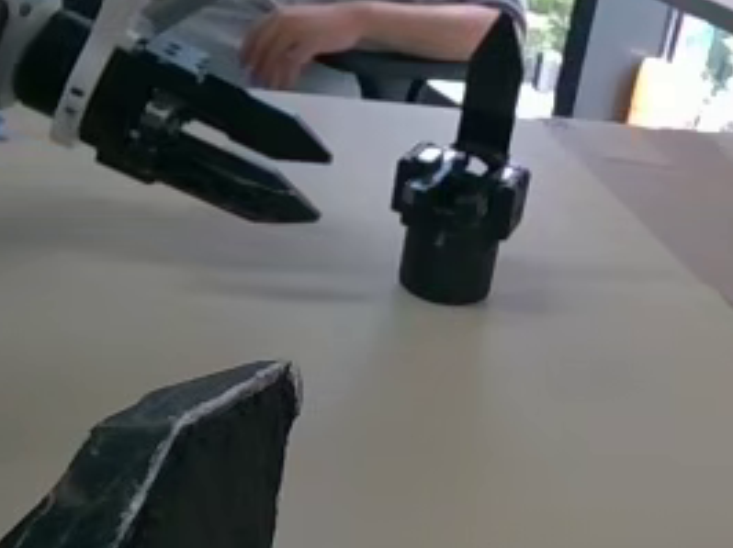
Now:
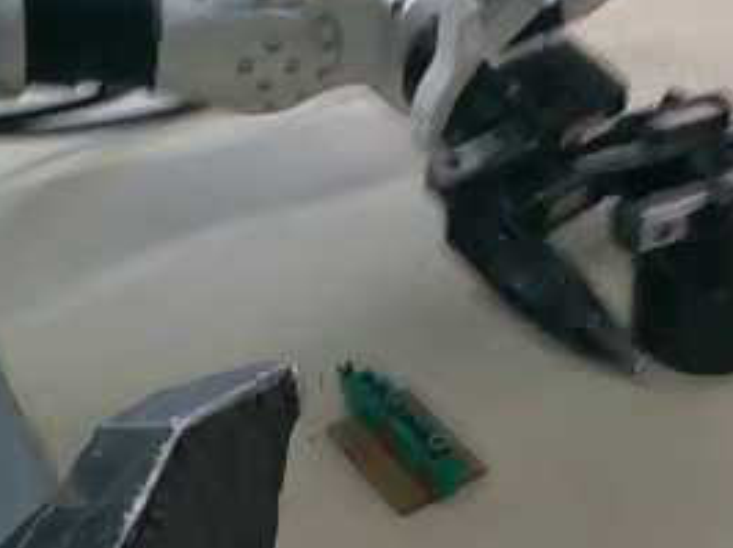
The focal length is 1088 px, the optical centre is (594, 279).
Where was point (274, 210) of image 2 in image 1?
hidden
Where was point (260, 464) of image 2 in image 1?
on the gripper
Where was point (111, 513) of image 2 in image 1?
on the gripper
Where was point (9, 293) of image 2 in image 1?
out of view
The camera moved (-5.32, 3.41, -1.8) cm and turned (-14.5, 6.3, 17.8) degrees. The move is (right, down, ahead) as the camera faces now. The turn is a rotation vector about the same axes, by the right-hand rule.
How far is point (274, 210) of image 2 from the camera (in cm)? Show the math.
Same point in image 1: hidden, so can't triangulate
Depth: about 39.6 cm
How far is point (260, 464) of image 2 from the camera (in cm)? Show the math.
Same point in image 1: it moves with the camera, so can't triangulate
Depth: about 9.2 cm
